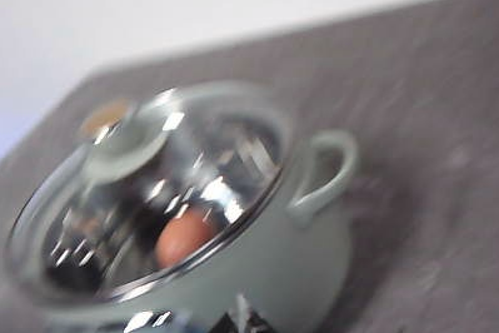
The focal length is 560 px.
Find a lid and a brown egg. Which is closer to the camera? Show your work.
Lid: at (116, 195), depth ≈ 48.7 cm
Brown egg: at (189, 230), depth ≈ 44.0 cm
Compare the depths: 44.0 < 48.7
Closer to the camera: brown egg
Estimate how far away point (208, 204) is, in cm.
50.7
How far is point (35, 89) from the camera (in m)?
1.164
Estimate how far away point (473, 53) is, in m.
0.594
